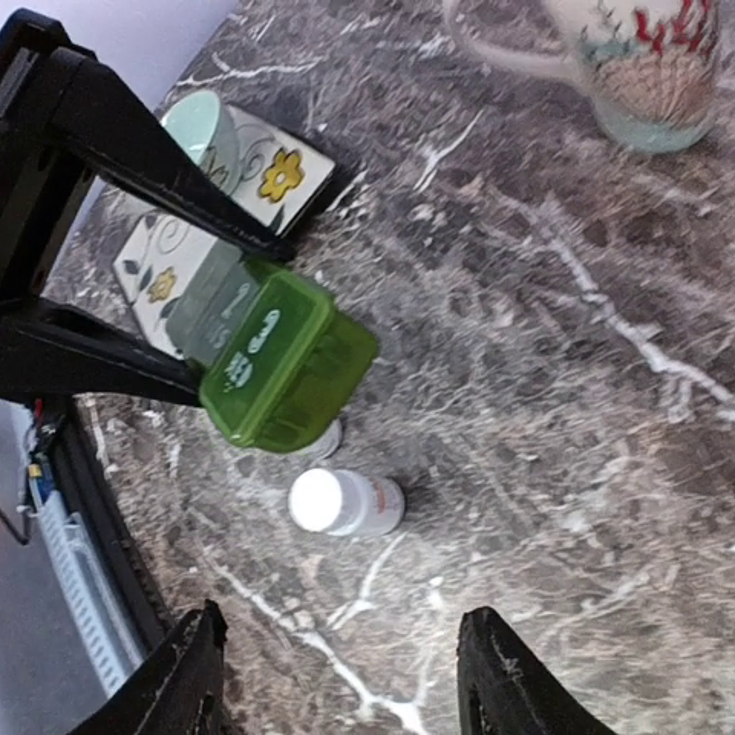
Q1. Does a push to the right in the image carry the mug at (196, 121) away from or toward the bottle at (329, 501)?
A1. toward

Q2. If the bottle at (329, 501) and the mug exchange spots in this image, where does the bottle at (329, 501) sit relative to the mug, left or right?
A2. left

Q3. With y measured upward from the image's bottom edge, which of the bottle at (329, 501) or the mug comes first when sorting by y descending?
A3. the mug

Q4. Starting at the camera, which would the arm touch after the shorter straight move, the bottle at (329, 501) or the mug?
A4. the bottle

